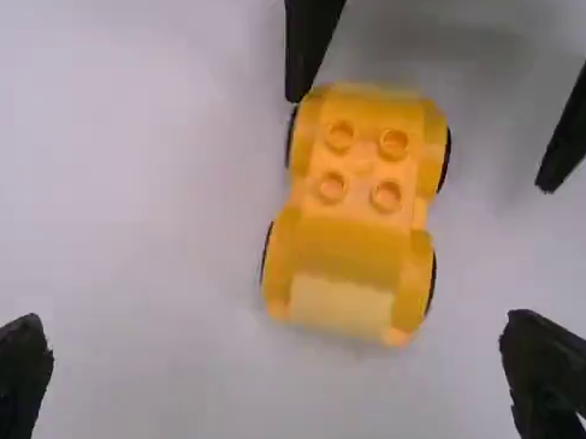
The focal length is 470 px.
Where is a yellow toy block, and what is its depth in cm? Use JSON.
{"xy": [349, 262], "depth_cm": 14.8}
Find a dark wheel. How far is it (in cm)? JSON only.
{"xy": [445, 164], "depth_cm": 17.1}
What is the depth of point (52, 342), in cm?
18.6
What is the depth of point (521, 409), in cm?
8.8
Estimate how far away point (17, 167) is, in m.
0.213
